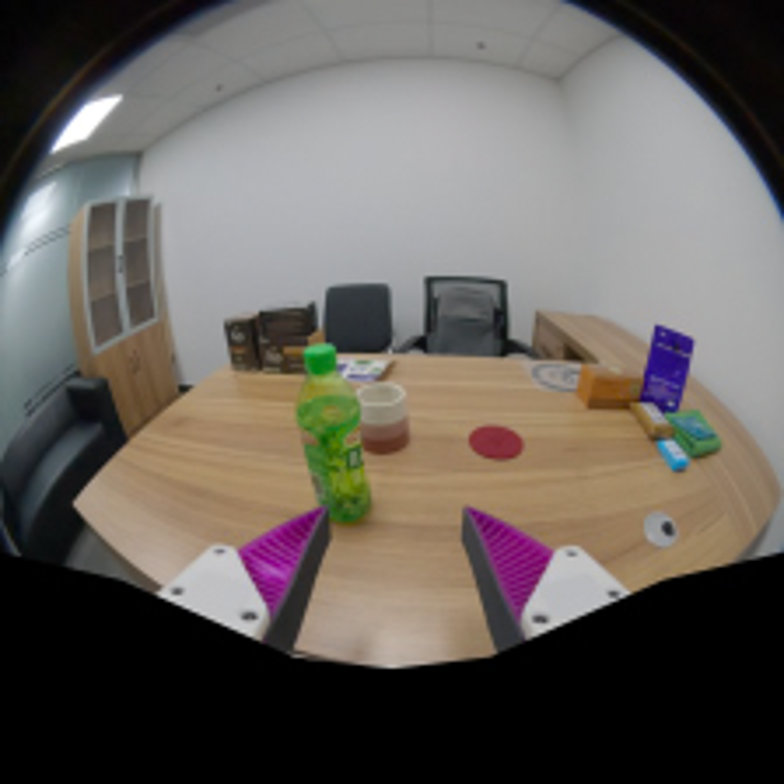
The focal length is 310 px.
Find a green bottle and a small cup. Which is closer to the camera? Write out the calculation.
Green bottle: at (327, 407), depth ≈ 27.2 cm
Small cup: at (386, 418), depth ≈ 42.2 cm
Compare the depths: 27.2 < 42.2
Answer: green bottle
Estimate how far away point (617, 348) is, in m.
0.893
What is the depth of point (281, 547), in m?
0.103
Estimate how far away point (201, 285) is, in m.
1.895
